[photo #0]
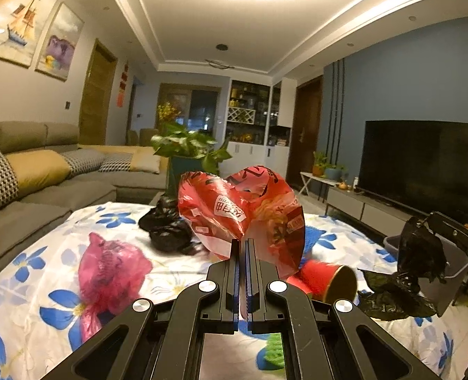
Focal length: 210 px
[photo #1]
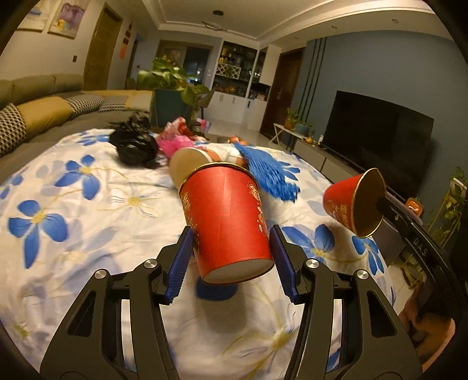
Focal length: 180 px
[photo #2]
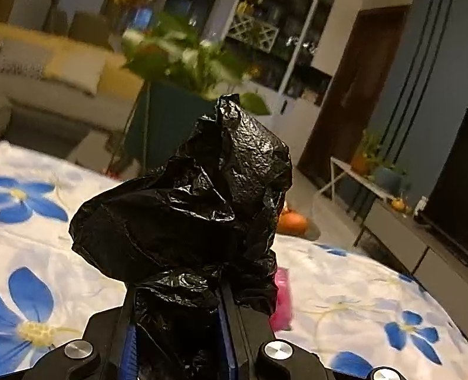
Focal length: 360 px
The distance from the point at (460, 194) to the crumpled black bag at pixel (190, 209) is 2390 mm.
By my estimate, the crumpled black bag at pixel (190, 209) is 107 mm from the camera.
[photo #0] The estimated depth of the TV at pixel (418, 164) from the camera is 1347 mm.
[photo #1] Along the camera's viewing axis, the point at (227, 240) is 102 mm out.
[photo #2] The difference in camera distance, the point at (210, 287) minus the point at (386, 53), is -3365 mm.
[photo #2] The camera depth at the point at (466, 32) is 2315 mm.
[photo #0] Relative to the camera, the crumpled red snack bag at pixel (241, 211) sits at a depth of 131 mm.
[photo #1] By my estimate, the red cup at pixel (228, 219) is 111 mm from the camera.
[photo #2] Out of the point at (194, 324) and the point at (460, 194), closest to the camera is the point at (194, 324).
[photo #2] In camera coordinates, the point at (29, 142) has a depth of 1326 mm.
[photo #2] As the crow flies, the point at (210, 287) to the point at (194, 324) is 12 mm.
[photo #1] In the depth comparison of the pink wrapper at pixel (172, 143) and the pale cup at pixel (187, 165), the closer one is the pale cup.
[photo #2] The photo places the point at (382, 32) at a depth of 3605 mm.
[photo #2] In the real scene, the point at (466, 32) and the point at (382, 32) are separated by 1402 mm, point to point.
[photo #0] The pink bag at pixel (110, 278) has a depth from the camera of 177 mm.
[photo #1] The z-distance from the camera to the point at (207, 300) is 131 mm.
